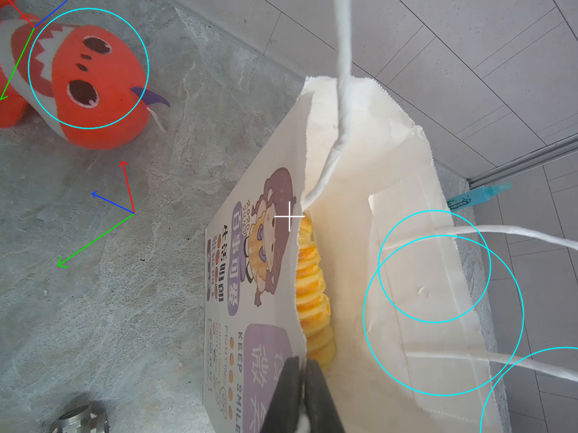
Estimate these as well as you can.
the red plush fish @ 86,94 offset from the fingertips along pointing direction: 20.9 cm.
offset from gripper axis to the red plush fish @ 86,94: Left: 20.5 cm, up: 9.2 cm.
